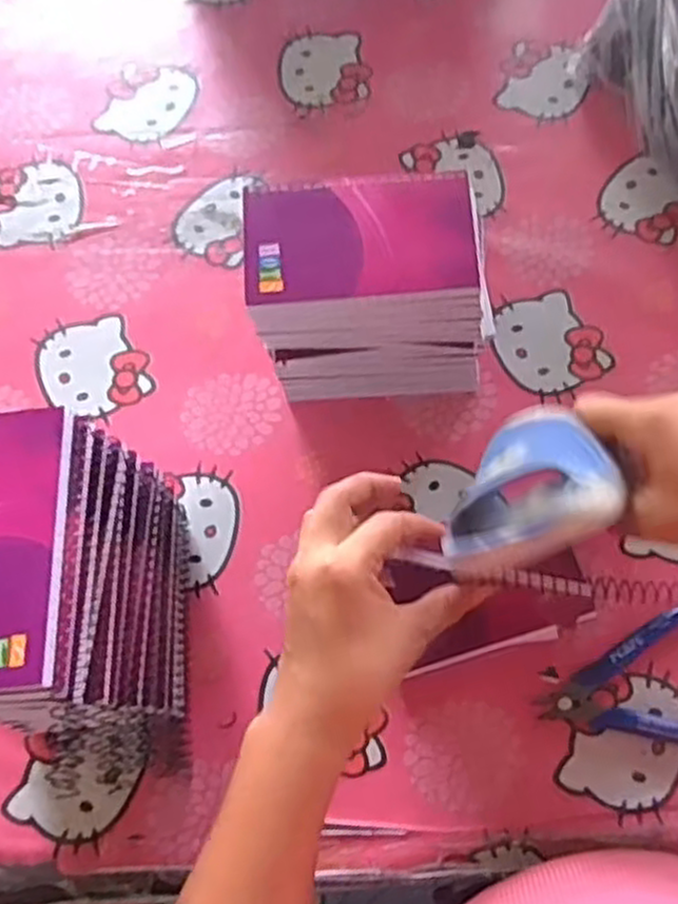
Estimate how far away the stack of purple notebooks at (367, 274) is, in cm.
49.5
